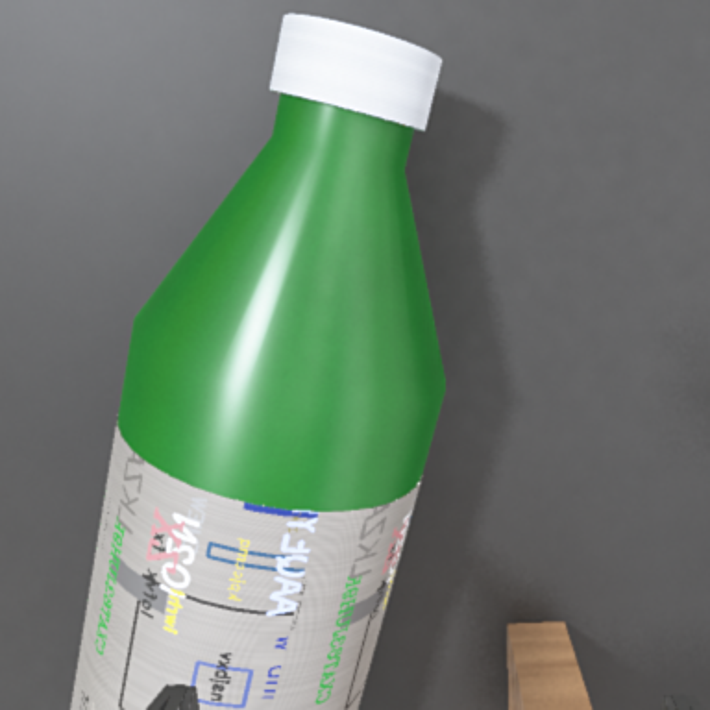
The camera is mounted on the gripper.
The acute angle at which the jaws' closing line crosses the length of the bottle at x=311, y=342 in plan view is 76°.
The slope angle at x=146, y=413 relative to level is 42°.
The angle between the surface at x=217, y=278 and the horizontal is 42°.
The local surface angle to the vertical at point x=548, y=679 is 0°.
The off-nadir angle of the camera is 16°.
